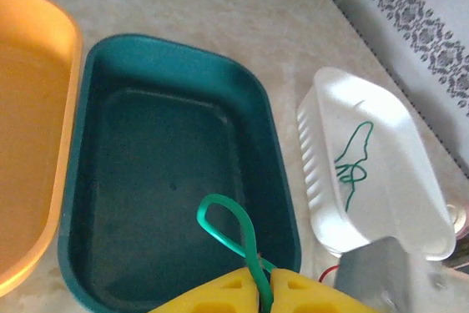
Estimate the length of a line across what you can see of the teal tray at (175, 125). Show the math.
Real size ≈ 17.2 cm
Opposite edges: (64, 192), (279, 147)
Size in pixels = √((279 − 64)² + (192 − 147)²) = 220 px
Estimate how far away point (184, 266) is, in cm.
27.0
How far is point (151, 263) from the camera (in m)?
0.26
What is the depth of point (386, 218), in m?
0.41
